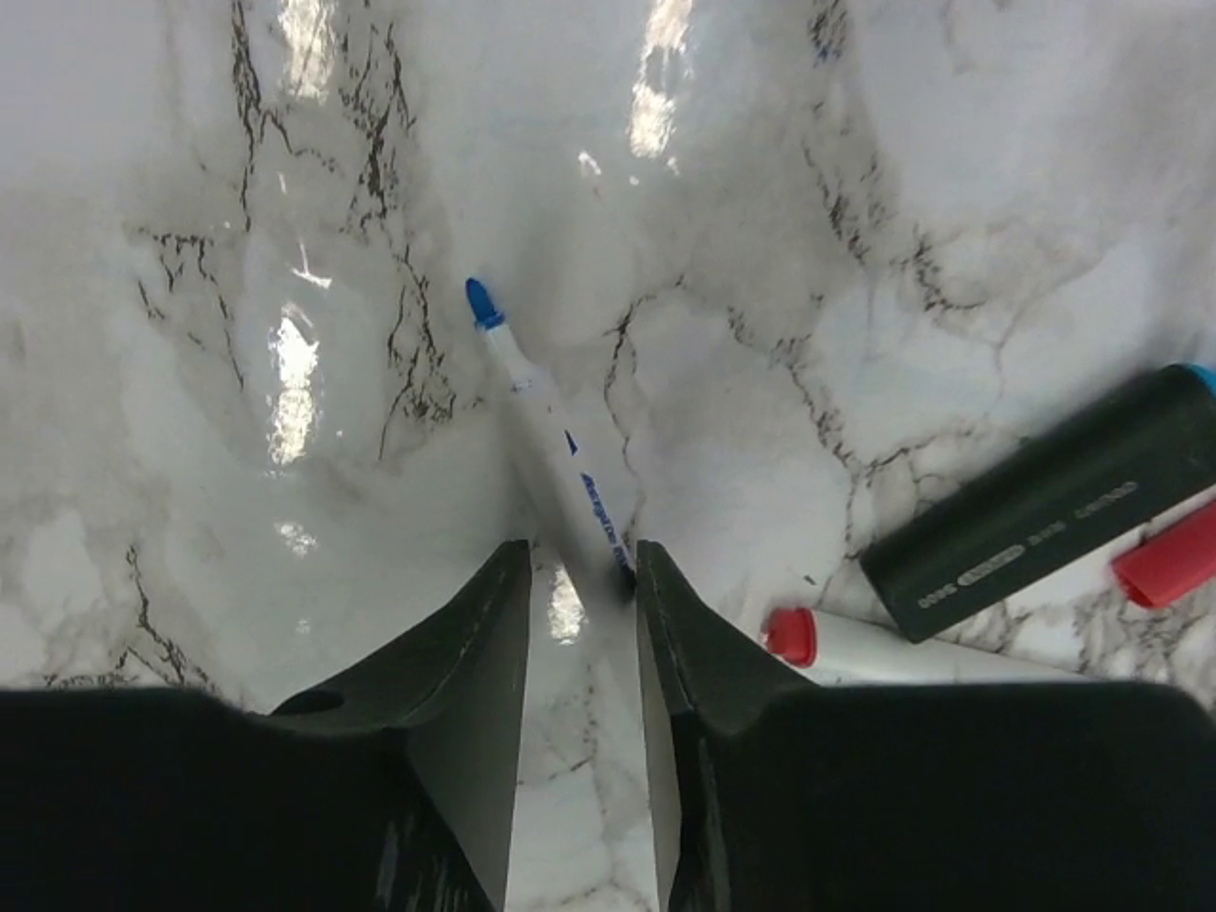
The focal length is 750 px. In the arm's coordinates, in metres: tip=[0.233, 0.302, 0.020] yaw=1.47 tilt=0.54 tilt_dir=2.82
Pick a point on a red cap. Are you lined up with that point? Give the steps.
Red cap: pixel (791, 637)
Going straight down, the gripper lands at: (580, 545)
Offset right in the picture ≈ 0.044 m
Offset up in the picture ≈ -0.022 m
Picture right, in the arm's axes = (cos(yaw), sin(yaw)) = (cos(1.47), sin(1.47)) = (0.101, 0.995)
Picture up, in the arm's axes = (-sin(yaw), cos(yaw)) = (-0.995, 0.101)
Move = offset right × picture right + offset up × picture up = 0.044 × (0.101, 0.995) + (-0.022) × (-0.995, 0.101) = (0.026, 0.042) m
Target = tip + move = (0.233, 0.302) + (0.026, 0.042) = (0.259, 0.344) m
Distance to move = √(0.026² + 0.042²) = 0.049 m
Lined up (within 0.02 m)? 0.049 ≥ 0.02, so no
